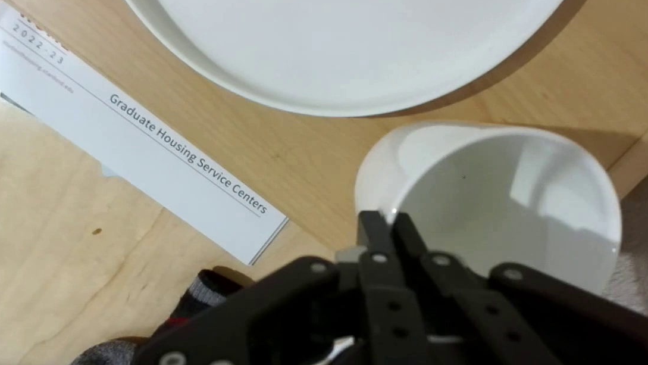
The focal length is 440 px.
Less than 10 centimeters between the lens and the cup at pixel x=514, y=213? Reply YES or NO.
NO
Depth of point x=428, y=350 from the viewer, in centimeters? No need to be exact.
8 centimeters
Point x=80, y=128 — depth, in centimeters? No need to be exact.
28 centimeters
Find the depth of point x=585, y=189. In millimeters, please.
178 millimeters
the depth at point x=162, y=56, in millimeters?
242 millimeters
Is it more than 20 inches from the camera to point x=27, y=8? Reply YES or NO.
NO
